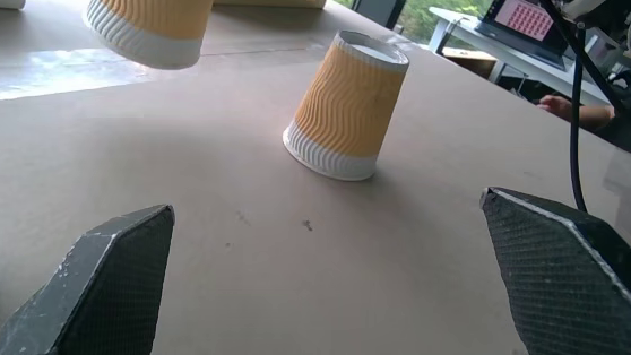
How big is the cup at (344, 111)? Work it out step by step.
Actual size ≈ 10.0 cm
Endpoints: (320, 173), (373, 38)
Apparent size = √((373 - 320)² + (173 - 38)²) = 145 px
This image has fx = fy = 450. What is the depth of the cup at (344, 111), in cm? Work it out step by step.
Distance from the camera = focal length · actual size / apparent size = 450 · 10.0 / 145 = 31.0 cm
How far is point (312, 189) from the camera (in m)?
0.29
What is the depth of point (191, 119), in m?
0.31
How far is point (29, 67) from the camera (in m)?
0.29
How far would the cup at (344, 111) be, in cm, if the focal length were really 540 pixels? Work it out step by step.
Distance from the camera = focal length · actual size / apparent size = 540 · 10.0 / 145 = 37.2 cm
